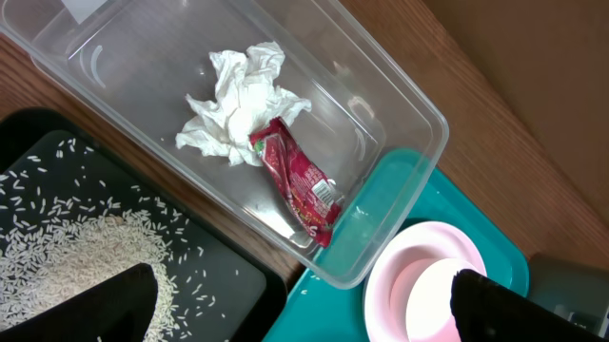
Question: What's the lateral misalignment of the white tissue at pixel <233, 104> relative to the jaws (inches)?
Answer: I'd say 2.5 in to the left.

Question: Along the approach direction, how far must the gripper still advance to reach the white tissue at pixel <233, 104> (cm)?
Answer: About 19.9 cm along the axis.

